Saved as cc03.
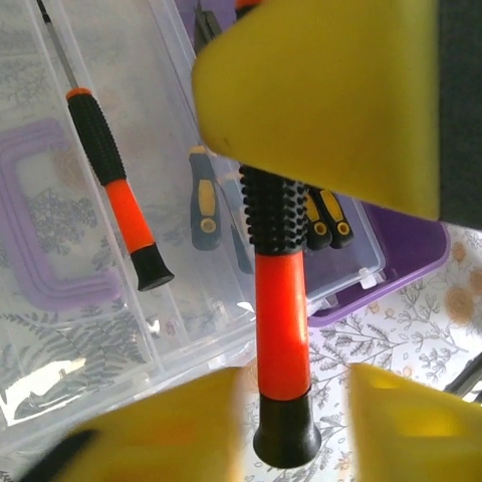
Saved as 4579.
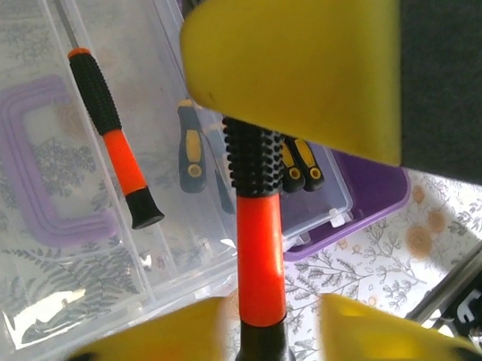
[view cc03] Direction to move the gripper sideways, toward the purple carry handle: left.
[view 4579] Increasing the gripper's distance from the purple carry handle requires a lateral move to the right.
